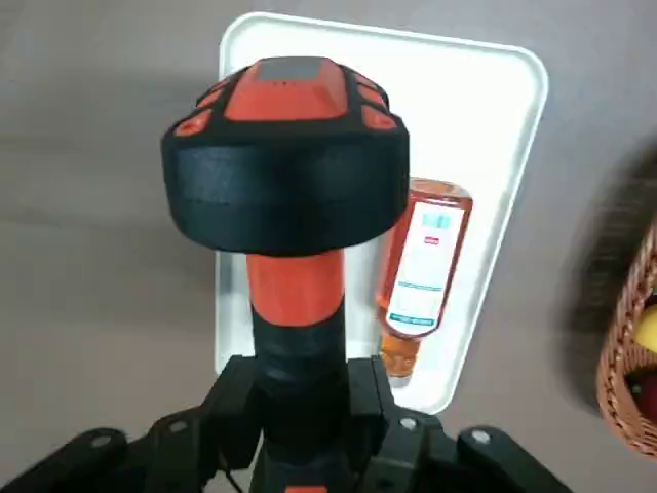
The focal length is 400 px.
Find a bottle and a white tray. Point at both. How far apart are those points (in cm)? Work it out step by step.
Bottle: pixel (425, 241), depth ≈ 31.6 cm
White tray: pixel (468, 98), depth ≈ 32.8 cm
Gap in the image plane ≈ 12.6 cm
Depth gap = 32.8 - 31.6 = 1.2 cm
Distance = √(gap in the image plane² + depth gap²) = √(12.6² + 1.2²) = 12.7 cm
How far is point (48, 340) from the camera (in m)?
0.456
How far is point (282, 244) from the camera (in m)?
0.079
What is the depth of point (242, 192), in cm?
7.5
